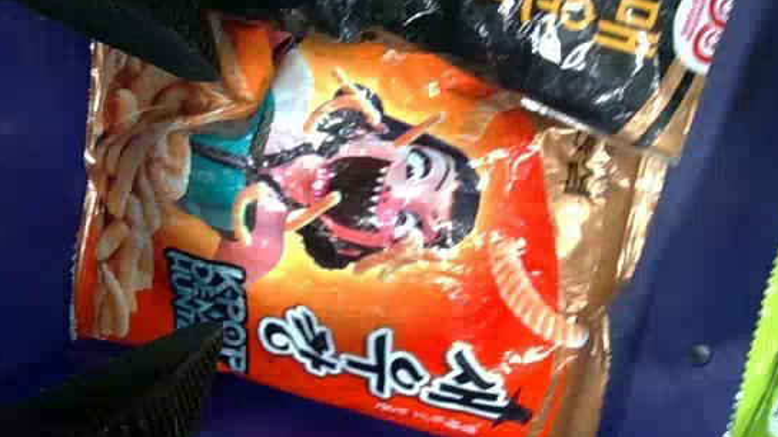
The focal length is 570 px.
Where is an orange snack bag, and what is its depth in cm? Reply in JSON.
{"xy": [408, 252], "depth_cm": 18.4}
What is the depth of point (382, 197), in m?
0.18
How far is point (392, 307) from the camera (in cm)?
19.0
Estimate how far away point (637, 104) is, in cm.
15.5
